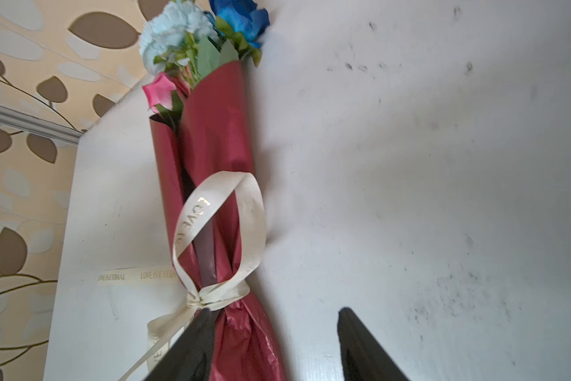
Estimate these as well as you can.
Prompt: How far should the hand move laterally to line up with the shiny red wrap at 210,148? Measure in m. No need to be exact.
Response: 0.07 meters left

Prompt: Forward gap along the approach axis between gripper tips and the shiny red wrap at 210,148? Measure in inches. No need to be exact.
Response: 7 inches

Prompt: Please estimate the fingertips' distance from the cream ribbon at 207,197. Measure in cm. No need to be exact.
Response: 11 centimeters

